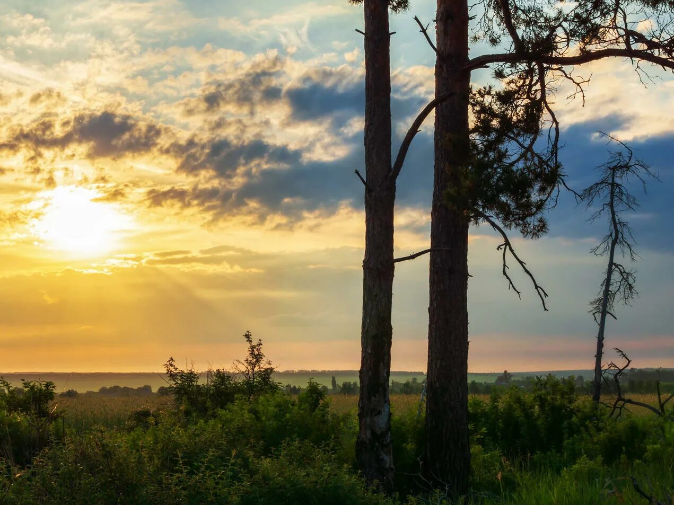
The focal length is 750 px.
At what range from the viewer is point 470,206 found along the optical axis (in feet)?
37.0

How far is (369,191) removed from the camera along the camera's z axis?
12.0 metres

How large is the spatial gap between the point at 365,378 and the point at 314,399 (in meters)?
2.79

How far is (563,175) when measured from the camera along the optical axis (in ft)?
39.6

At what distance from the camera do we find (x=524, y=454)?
1503 cm

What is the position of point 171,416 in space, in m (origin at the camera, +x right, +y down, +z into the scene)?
(-3.55, 3.53, 15.95)

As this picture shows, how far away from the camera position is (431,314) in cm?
1180

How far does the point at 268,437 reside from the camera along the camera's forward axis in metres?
12.4

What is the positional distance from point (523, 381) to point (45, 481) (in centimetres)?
1667

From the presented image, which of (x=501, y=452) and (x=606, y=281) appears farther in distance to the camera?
(x=606, y=281)

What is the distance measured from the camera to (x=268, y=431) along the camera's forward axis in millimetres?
12430

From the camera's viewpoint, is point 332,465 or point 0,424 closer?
point 332,465

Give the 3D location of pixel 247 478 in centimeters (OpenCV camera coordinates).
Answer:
(-93, 237, 779)

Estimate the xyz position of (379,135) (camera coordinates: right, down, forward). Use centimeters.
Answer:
(67, -185, 1202)

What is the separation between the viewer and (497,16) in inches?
533

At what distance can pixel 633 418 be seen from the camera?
1499 centimetres

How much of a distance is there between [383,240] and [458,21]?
376cm

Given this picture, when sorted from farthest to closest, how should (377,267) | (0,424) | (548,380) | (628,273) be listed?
(628,273) > (548,380) > (0,424) > (377,267)

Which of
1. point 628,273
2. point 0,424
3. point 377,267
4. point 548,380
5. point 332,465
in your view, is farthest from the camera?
point 628,273

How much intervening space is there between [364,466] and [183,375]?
24.2ft

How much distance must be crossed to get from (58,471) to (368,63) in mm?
8214

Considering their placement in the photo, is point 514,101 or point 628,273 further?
point 628,273

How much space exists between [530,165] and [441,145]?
4.63ft
